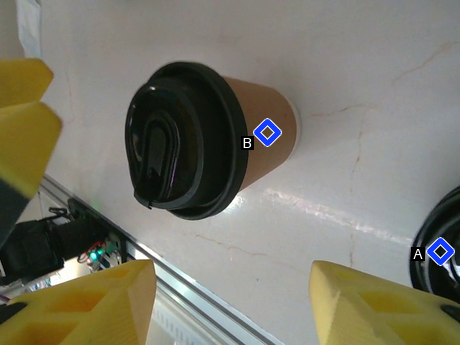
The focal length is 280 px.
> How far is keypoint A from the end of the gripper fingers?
About 10.9 cm straight-line.
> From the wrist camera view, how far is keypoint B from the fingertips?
Estimated at 9.2 cm.
